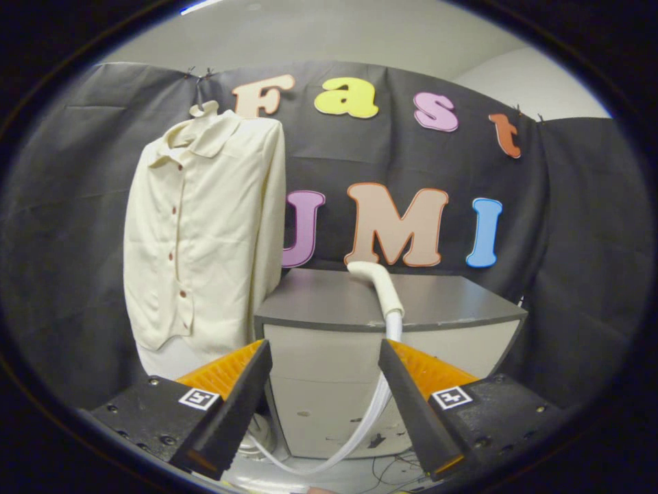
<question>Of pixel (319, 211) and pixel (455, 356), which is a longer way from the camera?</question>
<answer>pixel (319, 211)</answer>
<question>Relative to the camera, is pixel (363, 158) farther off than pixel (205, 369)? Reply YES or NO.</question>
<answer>YES</answer>
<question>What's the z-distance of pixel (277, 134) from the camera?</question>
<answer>around 0.38 meters</answer>
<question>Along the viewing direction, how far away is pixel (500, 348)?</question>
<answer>around 0.32 meters</answer>
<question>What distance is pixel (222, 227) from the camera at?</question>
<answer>around 0.36 meters</answer>
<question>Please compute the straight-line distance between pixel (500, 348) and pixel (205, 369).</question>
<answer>around 0.51 meters</answer>
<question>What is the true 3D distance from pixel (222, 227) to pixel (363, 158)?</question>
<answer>around 0.54 meters</answer>
